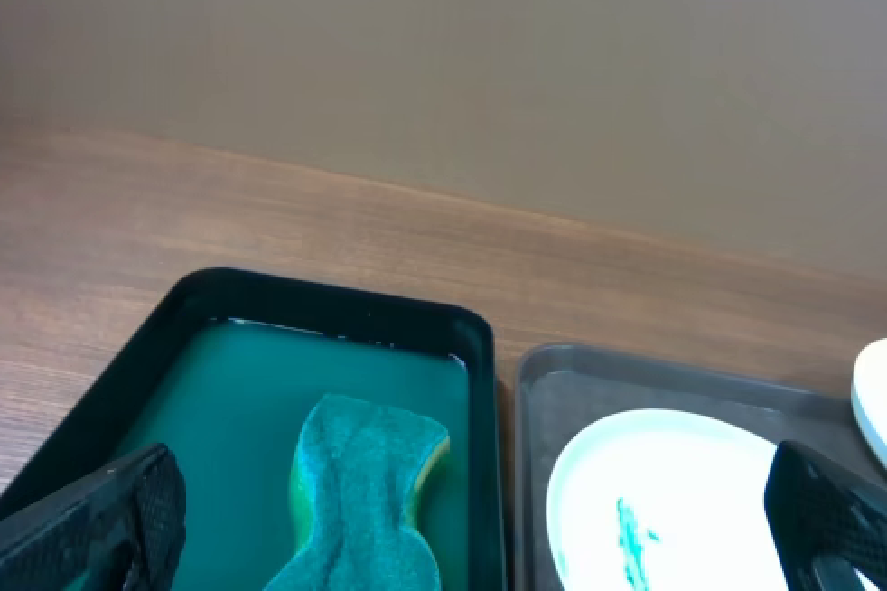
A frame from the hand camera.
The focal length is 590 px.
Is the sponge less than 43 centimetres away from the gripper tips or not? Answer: Yes.
